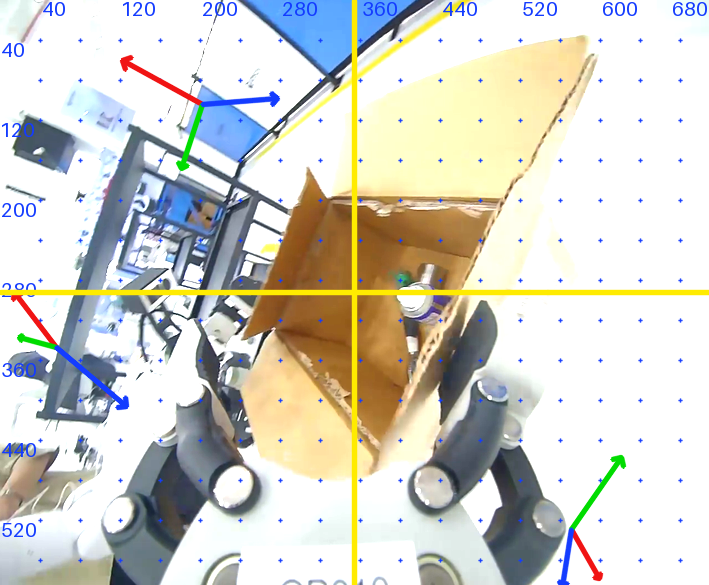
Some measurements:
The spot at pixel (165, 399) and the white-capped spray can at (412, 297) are 10 inches apart.
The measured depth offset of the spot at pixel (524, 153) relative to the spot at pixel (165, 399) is 4 inches.
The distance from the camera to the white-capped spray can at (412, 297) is 12 inches.
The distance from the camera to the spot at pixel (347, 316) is 20 inches.
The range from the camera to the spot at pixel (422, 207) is 11 inches.
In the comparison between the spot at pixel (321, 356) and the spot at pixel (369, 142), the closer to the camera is the spot at pixel (369, 142).
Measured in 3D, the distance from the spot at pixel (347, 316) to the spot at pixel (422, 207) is 11 inches.
